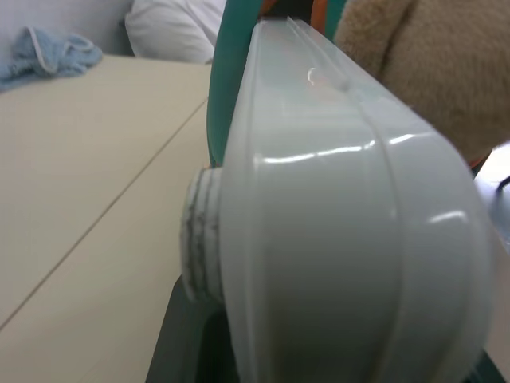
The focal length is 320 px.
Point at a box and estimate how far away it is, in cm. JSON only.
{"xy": [343, 240], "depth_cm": 4.9}
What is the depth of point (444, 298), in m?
0.049
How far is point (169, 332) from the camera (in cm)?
6.5
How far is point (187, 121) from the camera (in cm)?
48.3
